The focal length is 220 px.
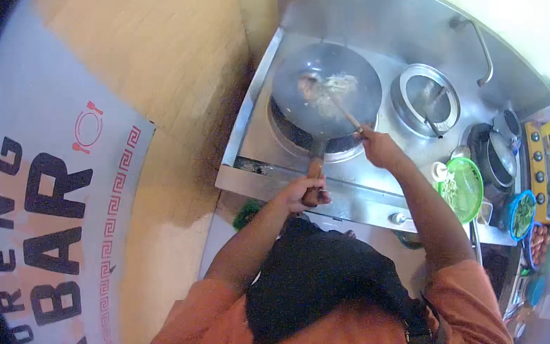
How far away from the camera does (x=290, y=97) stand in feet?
2.183

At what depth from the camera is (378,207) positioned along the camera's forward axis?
2.273 ft

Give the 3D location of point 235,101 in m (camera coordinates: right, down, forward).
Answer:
(-0.215, -0.370, 1.096)

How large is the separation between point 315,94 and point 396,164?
43.7cm

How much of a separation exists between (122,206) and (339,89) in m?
0.793

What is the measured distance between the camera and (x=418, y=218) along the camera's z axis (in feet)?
1.063

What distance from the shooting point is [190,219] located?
1034mm

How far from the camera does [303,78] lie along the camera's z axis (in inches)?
25.84

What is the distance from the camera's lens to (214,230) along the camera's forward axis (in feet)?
4.458

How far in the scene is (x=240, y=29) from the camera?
2.994 feet

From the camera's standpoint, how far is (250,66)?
1.092 meters

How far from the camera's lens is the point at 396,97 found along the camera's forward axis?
2.362ft

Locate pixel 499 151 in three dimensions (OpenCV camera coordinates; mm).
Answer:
(891, -88, 508)

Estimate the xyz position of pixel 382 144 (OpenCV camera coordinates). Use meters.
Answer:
(0.223, -0.060, 0.411)

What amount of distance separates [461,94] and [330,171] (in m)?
0.747

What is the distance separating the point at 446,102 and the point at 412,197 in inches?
25.34
